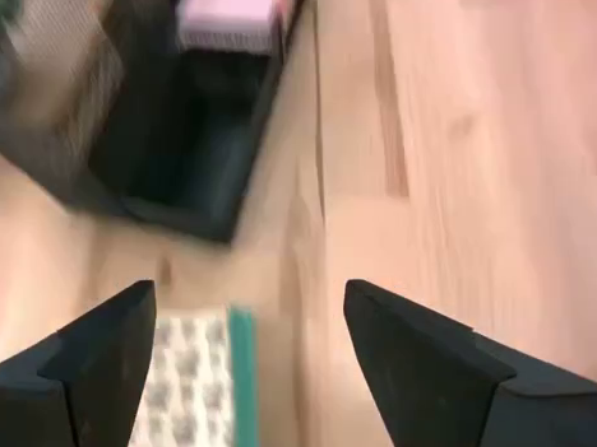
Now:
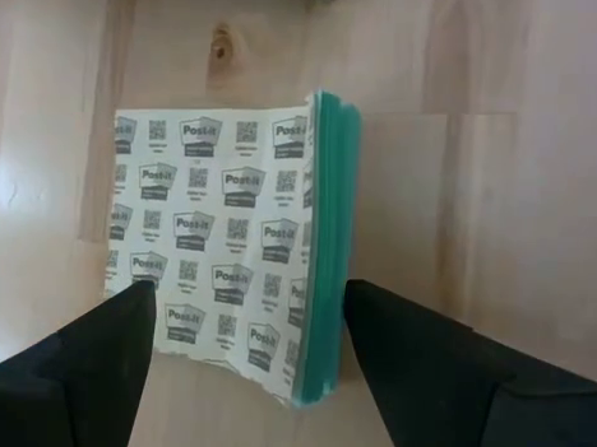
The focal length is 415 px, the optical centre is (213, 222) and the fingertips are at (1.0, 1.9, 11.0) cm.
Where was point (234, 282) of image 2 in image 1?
[185, 427]
